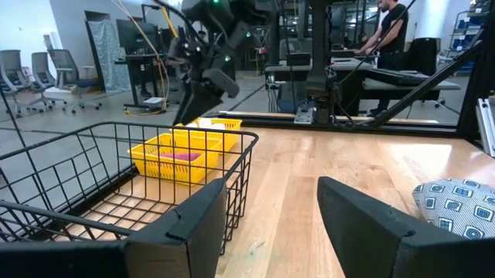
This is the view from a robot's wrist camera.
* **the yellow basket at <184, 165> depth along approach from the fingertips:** 295mm
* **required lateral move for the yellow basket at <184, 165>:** Left
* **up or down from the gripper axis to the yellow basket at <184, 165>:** Down
